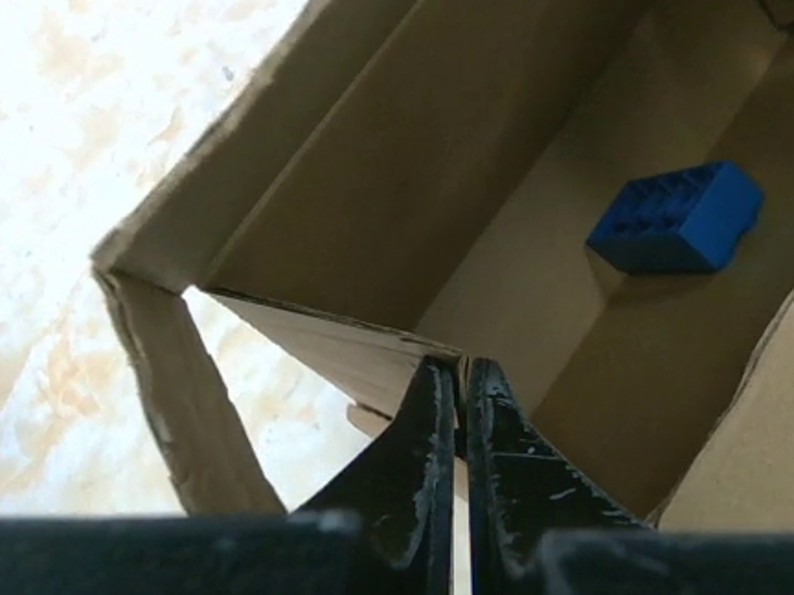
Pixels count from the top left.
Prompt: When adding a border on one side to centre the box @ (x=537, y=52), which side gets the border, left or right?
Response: right

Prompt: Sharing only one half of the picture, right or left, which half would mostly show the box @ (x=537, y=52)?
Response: right

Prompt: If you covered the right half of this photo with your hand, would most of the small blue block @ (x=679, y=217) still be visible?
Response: no

